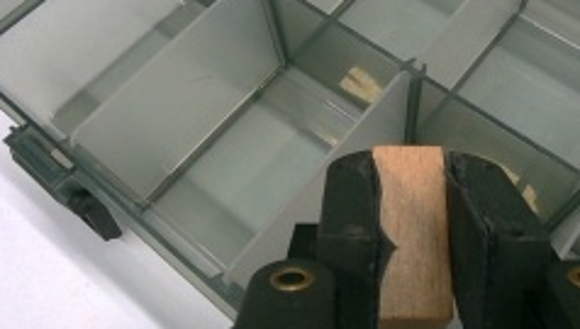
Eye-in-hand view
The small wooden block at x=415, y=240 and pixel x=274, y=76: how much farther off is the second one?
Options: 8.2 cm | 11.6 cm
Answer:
8.2 cm
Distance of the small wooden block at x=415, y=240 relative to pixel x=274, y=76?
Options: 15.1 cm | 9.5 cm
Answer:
9.5 cm
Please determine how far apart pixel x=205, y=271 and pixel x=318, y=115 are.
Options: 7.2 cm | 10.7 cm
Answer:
7.2 cm
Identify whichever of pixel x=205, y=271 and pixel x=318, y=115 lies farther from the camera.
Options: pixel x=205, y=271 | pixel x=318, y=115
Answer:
pixel x=318, y=115
